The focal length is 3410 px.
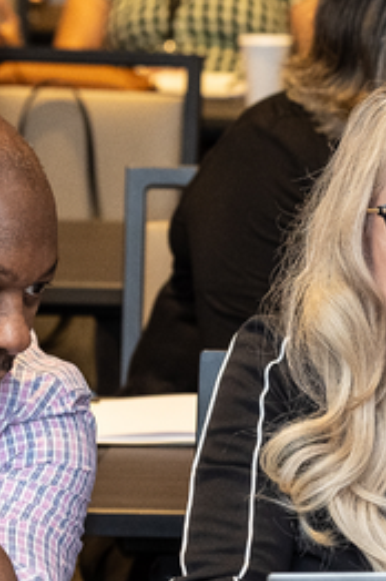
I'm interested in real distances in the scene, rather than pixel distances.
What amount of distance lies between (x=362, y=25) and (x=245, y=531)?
1.75m

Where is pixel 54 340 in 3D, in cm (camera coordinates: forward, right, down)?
(647, -26, 9)

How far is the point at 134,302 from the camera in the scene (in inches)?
202

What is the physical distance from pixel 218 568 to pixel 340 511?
141 millimetres

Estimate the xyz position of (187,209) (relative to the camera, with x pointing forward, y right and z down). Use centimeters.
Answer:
(498, -1, -12)

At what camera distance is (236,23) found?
8.61 metres

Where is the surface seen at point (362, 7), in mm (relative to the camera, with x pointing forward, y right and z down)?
(5023, 250, -417)

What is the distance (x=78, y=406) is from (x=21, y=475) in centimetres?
19

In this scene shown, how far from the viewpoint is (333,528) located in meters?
3.42

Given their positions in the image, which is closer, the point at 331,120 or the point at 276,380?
the point at 276,380

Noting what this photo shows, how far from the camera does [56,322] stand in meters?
6.51

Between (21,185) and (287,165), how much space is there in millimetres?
1583

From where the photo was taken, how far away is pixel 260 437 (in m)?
3.48

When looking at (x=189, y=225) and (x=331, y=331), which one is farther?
(x=189, y=225)

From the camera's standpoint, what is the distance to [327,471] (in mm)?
3420

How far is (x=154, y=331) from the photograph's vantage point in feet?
16.4

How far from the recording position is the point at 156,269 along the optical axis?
525 cm

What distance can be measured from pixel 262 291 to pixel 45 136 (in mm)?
2027

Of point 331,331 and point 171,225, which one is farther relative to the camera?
point 171,225

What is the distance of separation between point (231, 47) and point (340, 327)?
5217 millimetres

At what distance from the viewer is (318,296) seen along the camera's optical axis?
3.60 m
